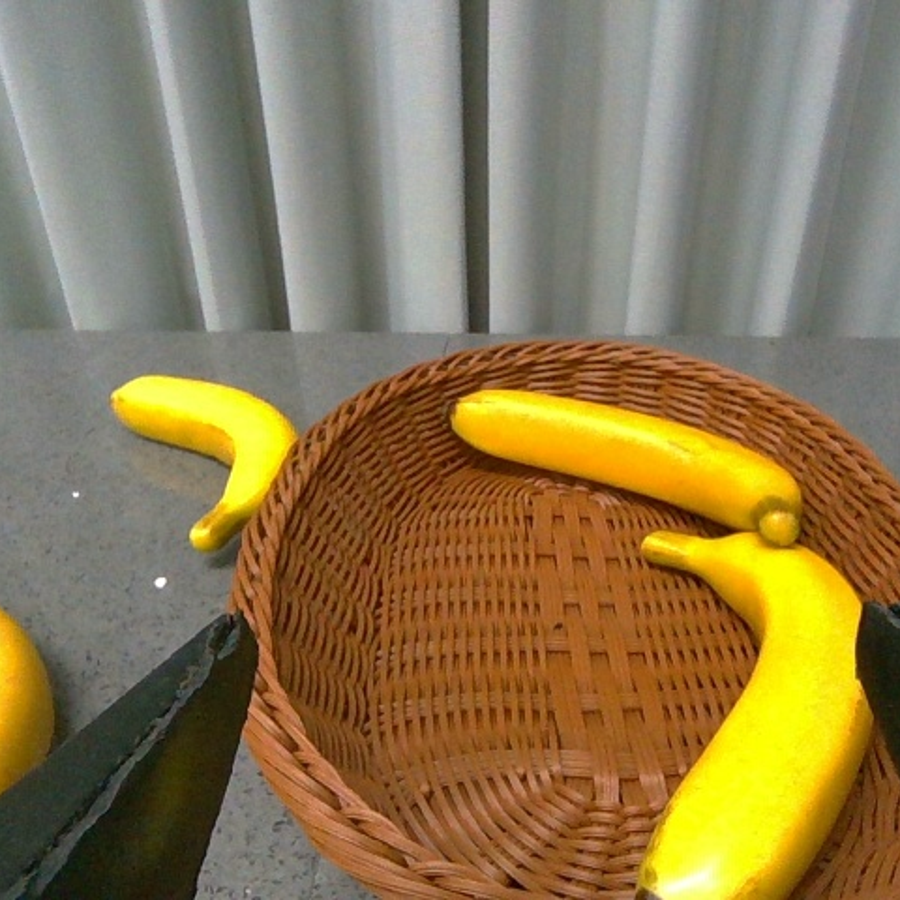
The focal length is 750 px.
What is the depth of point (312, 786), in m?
0.184
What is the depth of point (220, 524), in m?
0.359
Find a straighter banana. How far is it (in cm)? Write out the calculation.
Position in the image: (621, 450)
Edges: (461, 399), (801, 508)
Span in pixels = sqrt((801 - 461)^2 + (508 - 399)^2) = 357 px
True span: about 17.8 cm
Depth = focal length * true span / span in pixels = 750 * 17.8 / 357 = 37.4 cm
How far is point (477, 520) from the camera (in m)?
0.382
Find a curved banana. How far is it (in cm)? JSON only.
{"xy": [782, 713], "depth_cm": 22.8}
